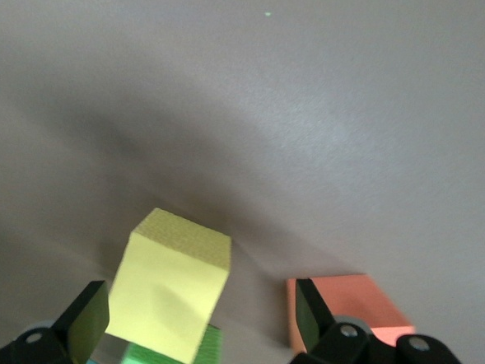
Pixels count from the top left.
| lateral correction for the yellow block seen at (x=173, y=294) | left |
